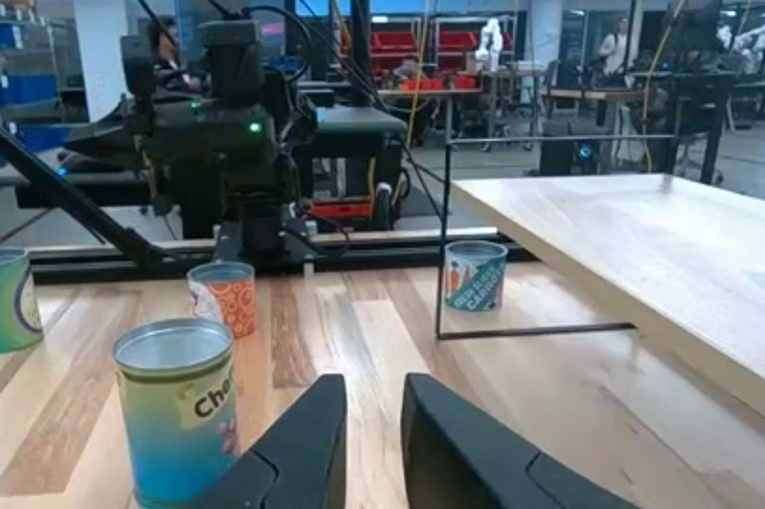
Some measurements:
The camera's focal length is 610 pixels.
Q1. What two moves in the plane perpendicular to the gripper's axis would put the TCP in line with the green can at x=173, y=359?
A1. 9.2 cm to the left / 9.0 cm down

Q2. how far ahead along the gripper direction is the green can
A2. approximately 20.2 cm

